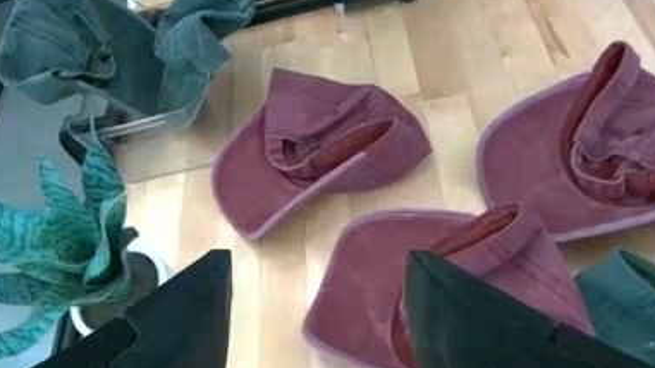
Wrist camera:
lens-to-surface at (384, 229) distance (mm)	512
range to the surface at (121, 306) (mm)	479
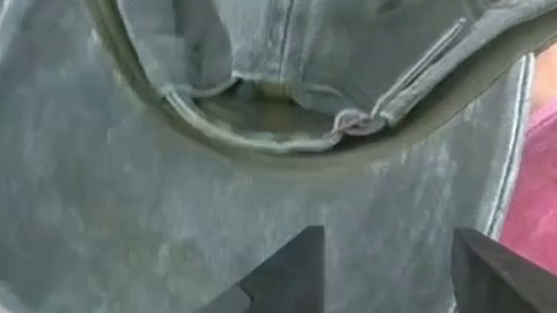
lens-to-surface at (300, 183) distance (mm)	163
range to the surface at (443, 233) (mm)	128
